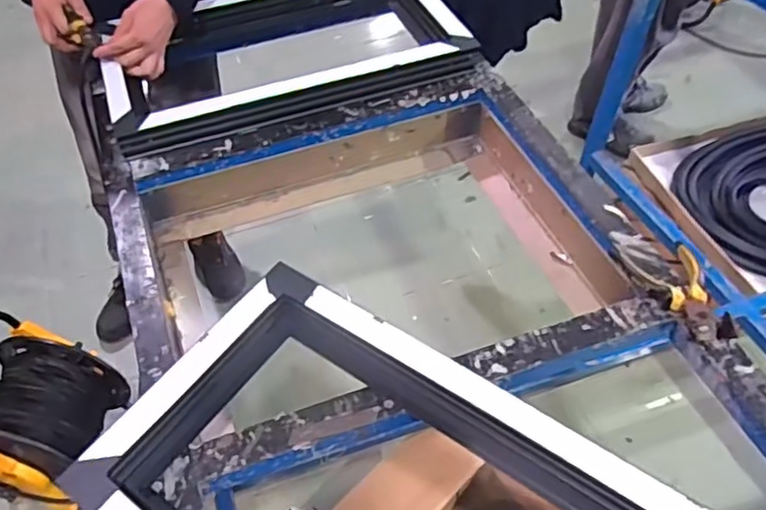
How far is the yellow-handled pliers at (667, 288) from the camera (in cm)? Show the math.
Edges: (611, 233), (720, 331)
Physical span across the view ≈ 17.3 cm
Span in pixels = √((720 − 611)² + (331 − 233)²) = 147 px
Focal length ≈ 650 px
Depth = focal length × physical span / span in pixels = 650 × 17.3 / 147 = 76.5 cm
